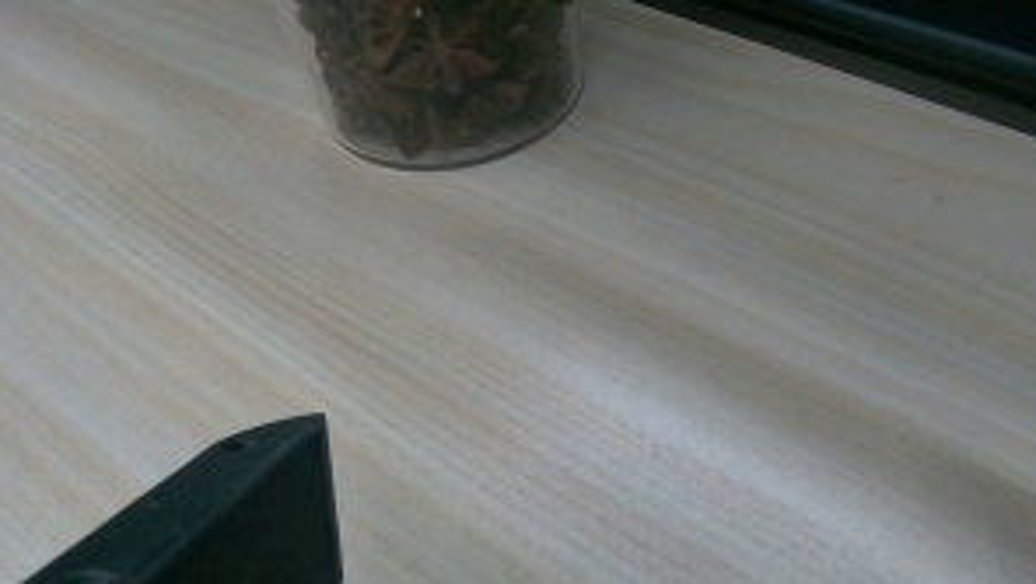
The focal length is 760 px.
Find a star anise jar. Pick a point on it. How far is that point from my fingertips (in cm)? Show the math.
Where the fingertips would meet: at (685, 435), depth ~ 11.2 cm
Star anise jar: at (439, 50), depth ~ 15.4 cm
Forward = object depth - fingertip depth = 15.4 - 11.2 = 4.2 cm
Right of the fingertips ~ -4.7 cm
Down from the fingertips ~ -7.6 cm
Total distance = sqrt(forward**2 + right**2 + down**2) = sqrt(4.2**2 + (-4.7)**2 + (-7.6)**2) = 9.9 cm
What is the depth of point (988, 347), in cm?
13.5
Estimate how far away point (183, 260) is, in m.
0.16
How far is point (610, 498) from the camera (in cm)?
12.1
